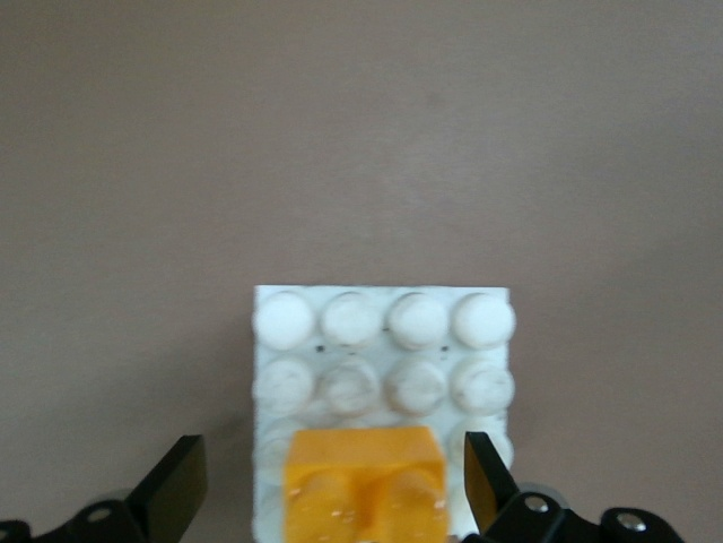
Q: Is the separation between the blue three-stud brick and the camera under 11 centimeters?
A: Not in frame
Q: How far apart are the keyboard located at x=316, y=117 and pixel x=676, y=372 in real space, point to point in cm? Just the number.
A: Not visible
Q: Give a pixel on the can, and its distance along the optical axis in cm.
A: Not visible
